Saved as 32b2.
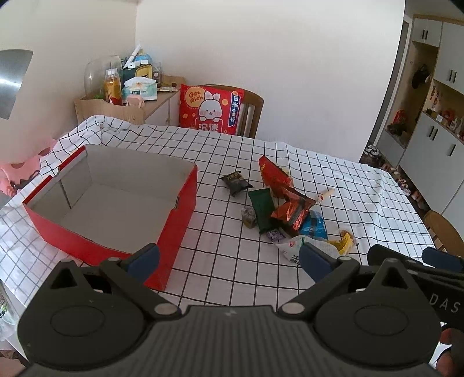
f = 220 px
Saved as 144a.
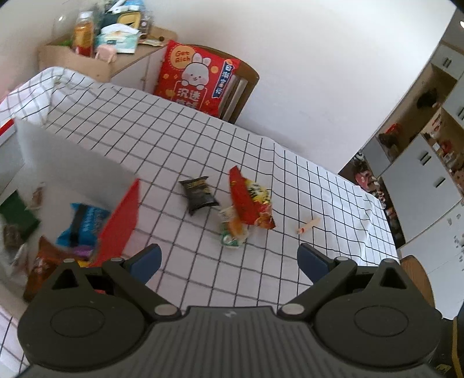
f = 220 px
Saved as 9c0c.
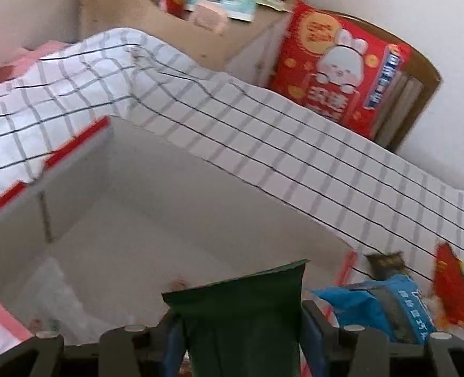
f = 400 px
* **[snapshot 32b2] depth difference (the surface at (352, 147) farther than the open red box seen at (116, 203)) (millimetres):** 904
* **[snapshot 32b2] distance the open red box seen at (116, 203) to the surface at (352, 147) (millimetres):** 1473
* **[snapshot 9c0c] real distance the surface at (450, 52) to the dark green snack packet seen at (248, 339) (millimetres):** 1193
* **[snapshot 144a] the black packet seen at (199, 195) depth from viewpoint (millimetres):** 360
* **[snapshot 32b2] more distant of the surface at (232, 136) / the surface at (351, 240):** surface at (232, 136)
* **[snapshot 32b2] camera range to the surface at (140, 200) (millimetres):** 443
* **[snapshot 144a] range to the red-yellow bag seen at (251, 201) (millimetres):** 336
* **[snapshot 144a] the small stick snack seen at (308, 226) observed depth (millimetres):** 439
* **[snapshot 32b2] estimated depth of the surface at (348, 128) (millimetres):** 1245
